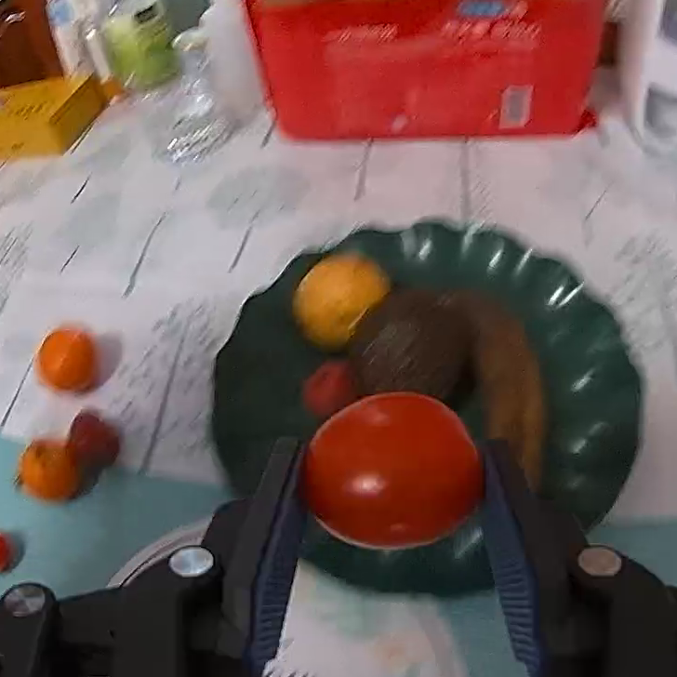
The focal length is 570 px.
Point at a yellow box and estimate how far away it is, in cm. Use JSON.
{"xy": [42, 116], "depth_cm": 50.6}
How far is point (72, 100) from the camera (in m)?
0.532
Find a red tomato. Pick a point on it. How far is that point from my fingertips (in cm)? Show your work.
Where the fingertips would meet: pixel (397, 461), depth ≈ 12.9 cm
Red tomato: pixel (392, 472), depth ≈ 10.0 cm
Forward = object depth − fingertip depth = 10.0 − 12.9 = -2.9 cm
Right of the fingertips ≈ -0.1 cm
Down from the fingertips ≈ -0.6 cm
Total distance = √(forward² + right² + down²) = √((-2.9)² + (-0.1)² + (-0.6)²) = 3.0 cm
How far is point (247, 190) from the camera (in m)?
0.462
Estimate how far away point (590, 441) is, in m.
0.283
